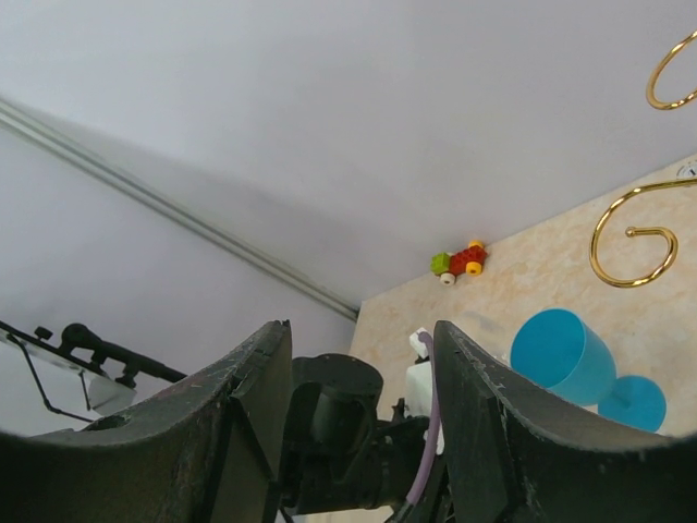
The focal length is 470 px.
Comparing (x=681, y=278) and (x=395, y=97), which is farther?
(x=395, y=97)

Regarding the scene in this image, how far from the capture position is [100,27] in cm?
68.4

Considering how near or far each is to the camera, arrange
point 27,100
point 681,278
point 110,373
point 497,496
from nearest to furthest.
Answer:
point 497,496 < point 681,278 < point 110,373 < point 27,100

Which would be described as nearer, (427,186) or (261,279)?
(427,186)

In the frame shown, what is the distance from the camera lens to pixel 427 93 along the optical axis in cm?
64.5

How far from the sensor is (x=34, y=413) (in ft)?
2.413

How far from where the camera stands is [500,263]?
80.8 centimetres

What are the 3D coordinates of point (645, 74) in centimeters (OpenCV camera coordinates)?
(35.6, -22.4, 54.3)

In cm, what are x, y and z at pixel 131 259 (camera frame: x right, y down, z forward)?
(-41.3, -0.3, 91.5)

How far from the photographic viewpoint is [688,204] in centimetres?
57.1

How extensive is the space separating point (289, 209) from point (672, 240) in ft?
2.094

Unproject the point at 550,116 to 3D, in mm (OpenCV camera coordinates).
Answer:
(273, -196, 622)

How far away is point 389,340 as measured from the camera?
97.0 centimetres

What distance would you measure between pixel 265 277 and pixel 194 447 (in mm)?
1019

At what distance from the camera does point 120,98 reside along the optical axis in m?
0.788

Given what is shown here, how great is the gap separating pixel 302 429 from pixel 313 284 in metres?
0.794

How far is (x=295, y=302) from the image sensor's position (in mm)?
1099

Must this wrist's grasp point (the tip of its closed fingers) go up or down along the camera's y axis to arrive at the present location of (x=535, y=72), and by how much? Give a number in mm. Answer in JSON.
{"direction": "up", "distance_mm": 259}

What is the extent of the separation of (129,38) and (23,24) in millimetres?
167

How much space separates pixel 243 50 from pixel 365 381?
1.721 ft

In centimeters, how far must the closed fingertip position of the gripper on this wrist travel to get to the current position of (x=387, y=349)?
83.0

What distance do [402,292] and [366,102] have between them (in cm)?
46.1

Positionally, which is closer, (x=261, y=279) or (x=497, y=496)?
(x=497, y=496)

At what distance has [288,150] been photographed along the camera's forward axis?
0.797 metres

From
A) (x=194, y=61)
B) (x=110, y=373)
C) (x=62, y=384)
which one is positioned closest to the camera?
(x=110, y=373)

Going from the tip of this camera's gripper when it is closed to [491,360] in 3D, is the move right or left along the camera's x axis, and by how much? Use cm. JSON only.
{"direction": "right", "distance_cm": 3.0}

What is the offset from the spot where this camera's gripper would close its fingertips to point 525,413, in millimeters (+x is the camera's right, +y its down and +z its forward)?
(26, 4, -73)
